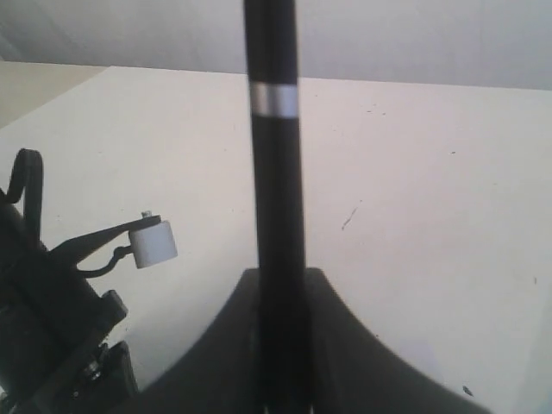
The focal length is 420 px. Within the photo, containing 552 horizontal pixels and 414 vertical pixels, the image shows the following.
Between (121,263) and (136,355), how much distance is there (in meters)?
0.113

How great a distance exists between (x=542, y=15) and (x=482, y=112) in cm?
15.6

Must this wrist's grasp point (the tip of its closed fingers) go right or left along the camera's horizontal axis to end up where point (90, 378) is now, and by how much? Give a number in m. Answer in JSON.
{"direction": "left", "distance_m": 0.096}

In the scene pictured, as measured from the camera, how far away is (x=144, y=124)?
65.8 cm

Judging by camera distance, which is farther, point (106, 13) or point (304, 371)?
point (106, 13)

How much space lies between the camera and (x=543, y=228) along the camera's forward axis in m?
0.326

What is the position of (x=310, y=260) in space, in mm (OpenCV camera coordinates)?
(30, 60, 357)

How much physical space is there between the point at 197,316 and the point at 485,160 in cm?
29.6

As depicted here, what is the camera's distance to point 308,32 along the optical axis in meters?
0.719

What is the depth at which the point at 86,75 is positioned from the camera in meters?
0.948

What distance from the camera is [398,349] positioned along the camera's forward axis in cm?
27.9

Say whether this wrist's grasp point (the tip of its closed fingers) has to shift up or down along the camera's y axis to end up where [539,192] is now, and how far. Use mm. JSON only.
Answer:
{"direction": "up", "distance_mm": 30}

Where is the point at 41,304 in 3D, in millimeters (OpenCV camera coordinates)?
(-118, 59, 217)

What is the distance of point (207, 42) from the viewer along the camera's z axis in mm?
890

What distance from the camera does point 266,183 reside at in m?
0.086

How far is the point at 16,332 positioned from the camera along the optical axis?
212 millimetres

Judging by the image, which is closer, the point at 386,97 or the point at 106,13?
the point at 386,97

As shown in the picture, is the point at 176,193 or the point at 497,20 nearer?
the point at 176,193

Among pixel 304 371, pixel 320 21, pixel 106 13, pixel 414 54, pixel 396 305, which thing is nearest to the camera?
pixel 304 371

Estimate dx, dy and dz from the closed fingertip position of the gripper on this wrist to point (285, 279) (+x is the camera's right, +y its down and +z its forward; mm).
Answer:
(1, -15, -31)

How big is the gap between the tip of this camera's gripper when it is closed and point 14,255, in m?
0.166

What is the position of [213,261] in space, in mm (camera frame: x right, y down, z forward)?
(-56, 66, 384)

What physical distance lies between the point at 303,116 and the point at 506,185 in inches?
10.52

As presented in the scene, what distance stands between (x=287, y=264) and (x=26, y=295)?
18.3 cm

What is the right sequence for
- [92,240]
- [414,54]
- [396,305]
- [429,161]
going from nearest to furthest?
1. [92,240]
2. [396,305]
3. [429,161]
4. [414,54]

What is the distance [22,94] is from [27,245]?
2.913 ft

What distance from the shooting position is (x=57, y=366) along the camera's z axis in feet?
0.705
